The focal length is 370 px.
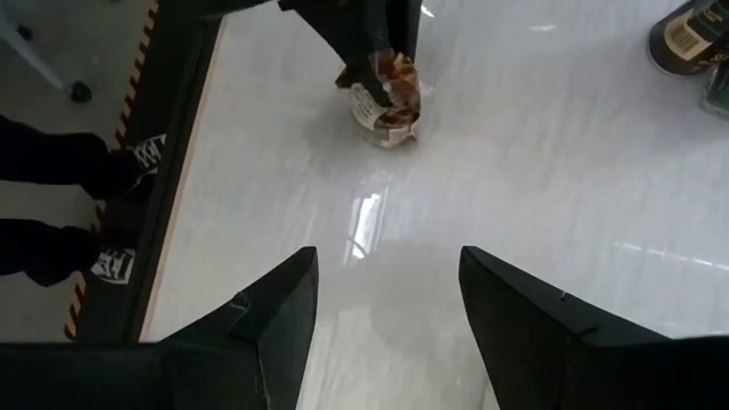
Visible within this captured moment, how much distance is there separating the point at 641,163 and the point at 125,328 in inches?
15.77

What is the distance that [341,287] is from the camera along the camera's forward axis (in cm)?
27.0

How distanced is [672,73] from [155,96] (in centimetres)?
130.0

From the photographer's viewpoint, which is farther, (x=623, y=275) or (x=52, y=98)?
(x=52, y=98)

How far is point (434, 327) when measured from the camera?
10.24 inches

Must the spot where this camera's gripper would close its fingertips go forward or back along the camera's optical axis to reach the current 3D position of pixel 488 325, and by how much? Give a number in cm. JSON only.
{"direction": "back", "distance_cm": 2.0}

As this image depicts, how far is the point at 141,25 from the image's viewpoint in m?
1.234

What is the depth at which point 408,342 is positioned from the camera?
0.260 m

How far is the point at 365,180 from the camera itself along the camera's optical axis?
0.280m

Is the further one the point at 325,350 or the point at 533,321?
the point at 325,350

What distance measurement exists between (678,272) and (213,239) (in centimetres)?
33.2

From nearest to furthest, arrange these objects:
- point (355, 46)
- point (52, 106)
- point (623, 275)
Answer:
point (355, 46)
point (623, 275)
point (52, 106)

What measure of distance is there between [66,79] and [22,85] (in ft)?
0.516

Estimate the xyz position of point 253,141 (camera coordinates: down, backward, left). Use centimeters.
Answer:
(-4.8, -29.2, 8.6)

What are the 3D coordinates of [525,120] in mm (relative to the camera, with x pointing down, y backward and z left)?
(-62, -276, -122)

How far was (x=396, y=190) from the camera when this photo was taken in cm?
27.7

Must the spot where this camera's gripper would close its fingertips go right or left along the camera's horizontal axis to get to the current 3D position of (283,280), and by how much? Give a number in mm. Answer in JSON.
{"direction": "left", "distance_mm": 28}

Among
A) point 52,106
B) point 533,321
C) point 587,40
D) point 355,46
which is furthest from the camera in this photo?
point 52,106

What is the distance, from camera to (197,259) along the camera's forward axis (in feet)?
0.925

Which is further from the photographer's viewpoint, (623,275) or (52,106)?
(52,106)

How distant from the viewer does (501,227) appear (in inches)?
10.48

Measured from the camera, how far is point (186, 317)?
0.907 ft

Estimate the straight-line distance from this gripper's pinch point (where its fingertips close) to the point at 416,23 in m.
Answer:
0.150

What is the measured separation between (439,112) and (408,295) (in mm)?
139

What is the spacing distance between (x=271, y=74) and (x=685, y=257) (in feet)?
1.086

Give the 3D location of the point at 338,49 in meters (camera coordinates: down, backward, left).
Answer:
(-0.082, -0.197, 0.013)

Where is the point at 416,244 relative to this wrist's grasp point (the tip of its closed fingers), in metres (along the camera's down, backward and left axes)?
(0.011, -0.161, -0.028)
